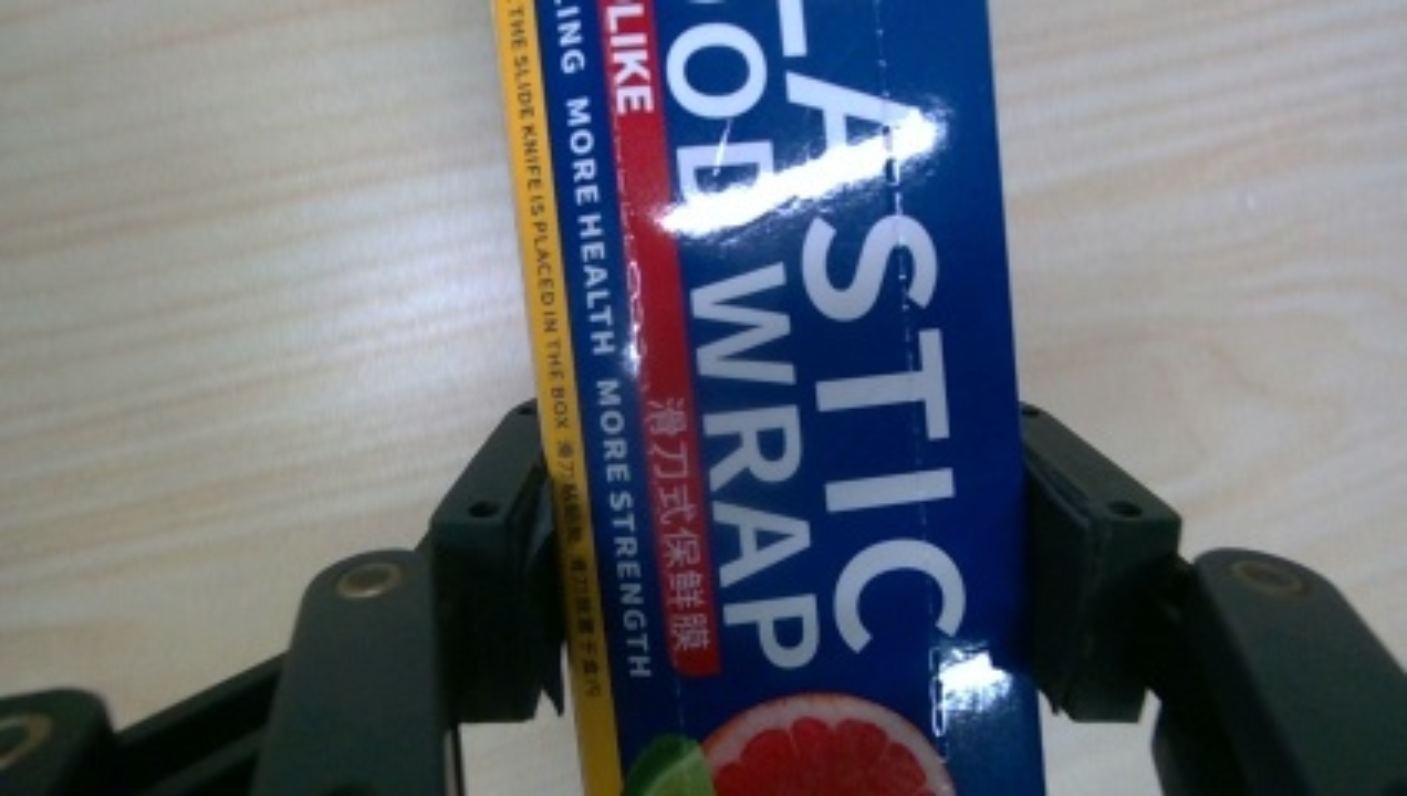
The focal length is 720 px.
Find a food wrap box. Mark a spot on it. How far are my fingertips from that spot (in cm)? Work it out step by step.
Where the fingertips would meet: pixel (768, 439), depth ~ 11.2 cm
Food wrap box: pixel (754, 137), depth ~ 7.6 cm
Ahead = object depth - fingertip depth = 7.6 - 11.2 = -3.6 cm
Right of the fingertips ~ -0.5 cm
Down from the fingertips ~ -3.4 cm
Straight-line distance = sqrt(ahead**2 + right**2 + down**2) = sqrt((-3.6)**2 + (-0.5)**2 + (-3.4)**2) = 5.0 cm
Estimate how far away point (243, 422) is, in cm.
11.9
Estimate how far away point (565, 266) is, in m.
0.08
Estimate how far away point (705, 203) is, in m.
0.08
